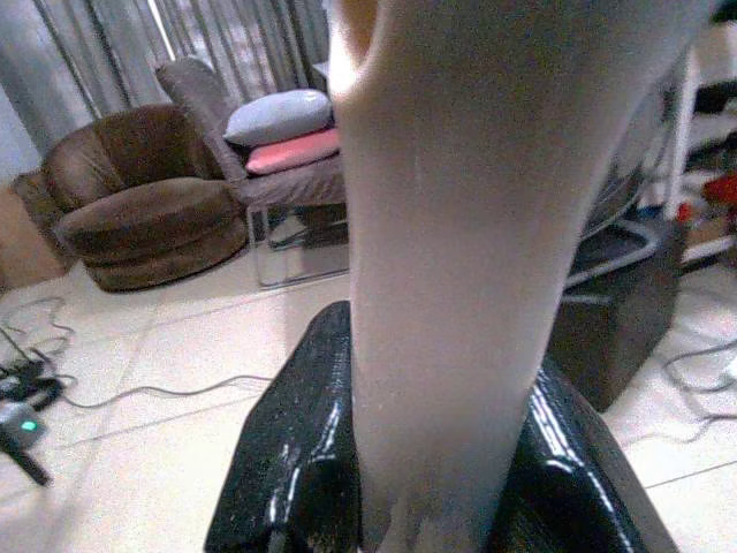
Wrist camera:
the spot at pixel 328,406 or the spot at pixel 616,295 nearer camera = the spot at pixel 328,406
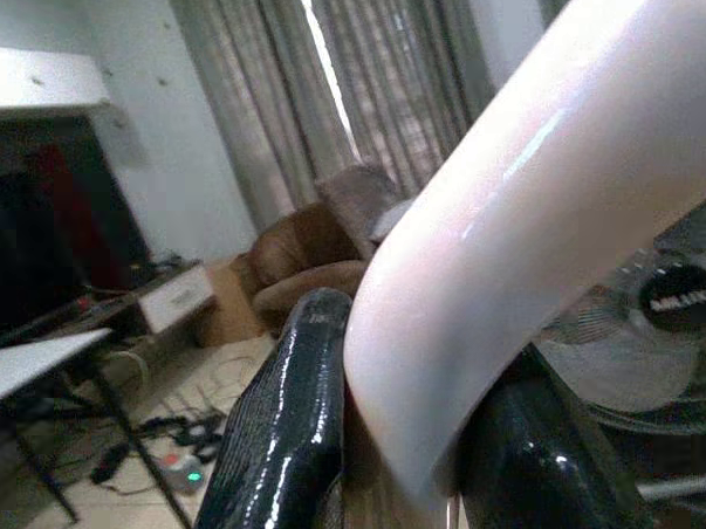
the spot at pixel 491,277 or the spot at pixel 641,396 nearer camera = the spot at pixel 491,277
